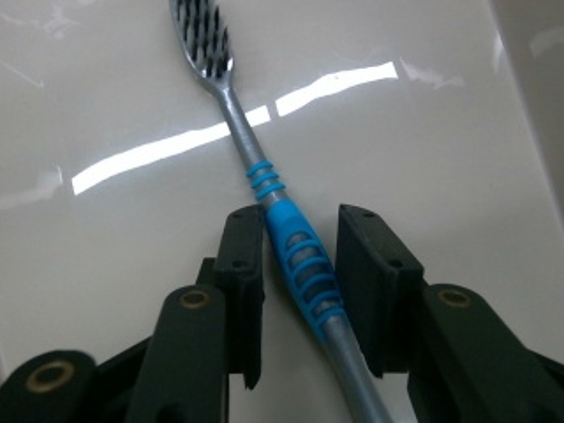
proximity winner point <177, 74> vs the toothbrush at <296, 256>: The toothbrush at <296, 256>
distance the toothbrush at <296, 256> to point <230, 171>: 38mm
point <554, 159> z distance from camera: 115mm
